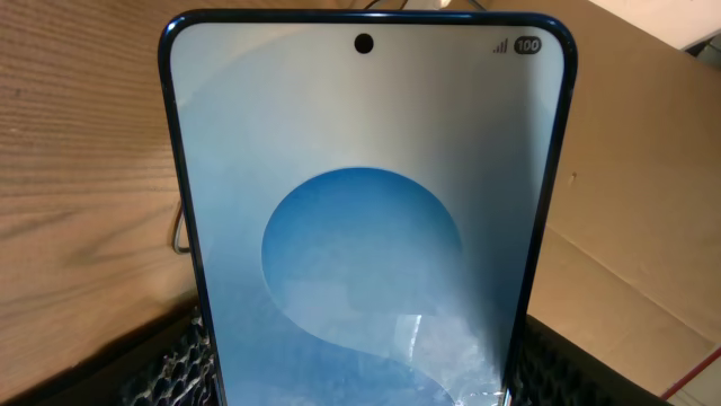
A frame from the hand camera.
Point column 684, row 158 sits 687 millimeters from the camera.
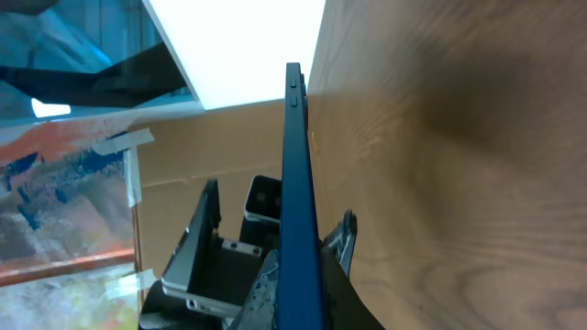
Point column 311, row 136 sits 995 millimeters from the camera.
